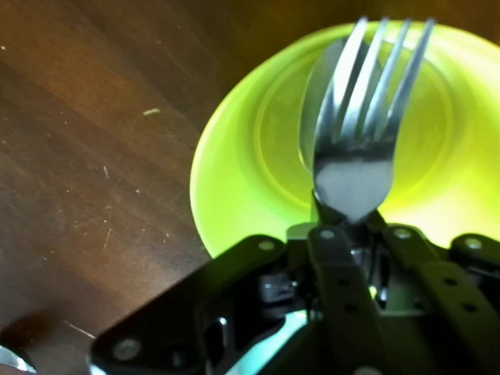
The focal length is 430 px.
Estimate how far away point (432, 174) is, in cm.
18.8
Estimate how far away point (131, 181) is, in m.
0.200
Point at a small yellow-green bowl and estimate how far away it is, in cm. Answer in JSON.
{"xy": [482, 145], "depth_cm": 16.8}
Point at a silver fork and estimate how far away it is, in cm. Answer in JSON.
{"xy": [355, 130], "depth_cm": 15.2}
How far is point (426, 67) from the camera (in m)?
0.163
